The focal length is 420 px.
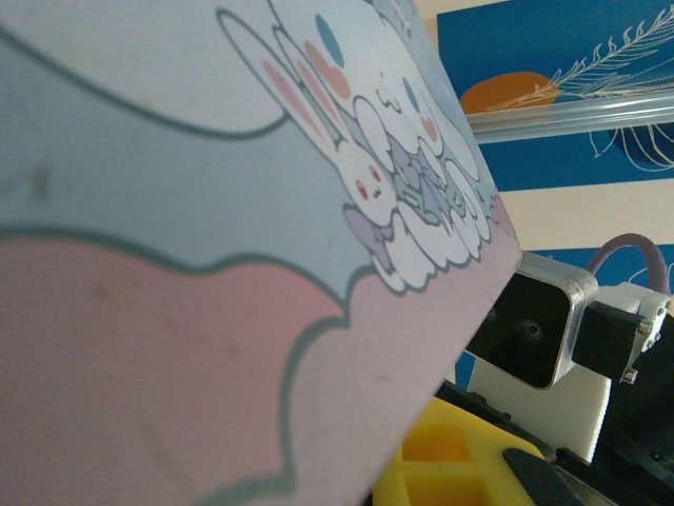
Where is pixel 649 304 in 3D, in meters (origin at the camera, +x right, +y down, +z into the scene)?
(0.111, 0.019, 0.146)

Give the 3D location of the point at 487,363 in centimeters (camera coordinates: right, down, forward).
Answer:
(6.3, 4.7, 17.4)

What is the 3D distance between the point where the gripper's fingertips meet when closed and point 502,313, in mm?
85

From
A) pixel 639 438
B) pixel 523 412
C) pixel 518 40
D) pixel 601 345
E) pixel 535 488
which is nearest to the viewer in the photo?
pixel 535 488

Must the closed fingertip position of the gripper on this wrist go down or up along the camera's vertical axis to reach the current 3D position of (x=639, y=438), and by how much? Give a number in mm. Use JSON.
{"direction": "down", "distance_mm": 50}

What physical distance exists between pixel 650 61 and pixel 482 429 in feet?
2.52

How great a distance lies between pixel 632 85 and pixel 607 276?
0.32m

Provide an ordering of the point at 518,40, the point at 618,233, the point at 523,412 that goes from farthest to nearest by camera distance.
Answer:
1. the point at 618,233
2. the point at 518,40
3. the point at 523,412

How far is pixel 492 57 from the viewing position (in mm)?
608

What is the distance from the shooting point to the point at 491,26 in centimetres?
54.9

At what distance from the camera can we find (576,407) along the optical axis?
0.15m

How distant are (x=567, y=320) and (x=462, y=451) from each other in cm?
9.4

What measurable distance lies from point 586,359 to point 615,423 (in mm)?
74

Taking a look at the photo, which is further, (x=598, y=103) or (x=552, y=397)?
(x=598, y=103)

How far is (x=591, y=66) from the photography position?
0.62 meters

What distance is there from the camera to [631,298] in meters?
0.15

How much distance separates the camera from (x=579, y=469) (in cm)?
14.6

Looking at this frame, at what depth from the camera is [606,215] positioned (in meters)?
0.70

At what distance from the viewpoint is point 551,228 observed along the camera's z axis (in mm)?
714

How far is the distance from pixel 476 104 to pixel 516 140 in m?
0.11

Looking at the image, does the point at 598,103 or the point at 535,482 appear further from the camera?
the point at 598,103

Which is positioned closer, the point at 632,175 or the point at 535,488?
the point at 535,488

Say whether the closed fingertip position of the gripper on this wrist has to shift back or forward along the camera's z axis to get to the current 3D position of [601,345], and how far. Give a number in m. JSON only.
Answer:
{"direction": "forward", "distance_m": 0.045}

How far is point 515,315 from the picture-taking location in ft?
0.49

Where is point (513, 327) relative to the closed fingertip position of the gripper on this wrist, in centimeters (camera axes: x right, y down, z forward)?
(6.3, -0.7, 5.8)

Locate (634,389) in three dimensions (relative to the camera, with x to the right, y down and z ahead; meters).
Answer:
(0.135, 0.063, 0.187)

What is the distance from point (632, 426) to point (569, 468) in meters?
0.06
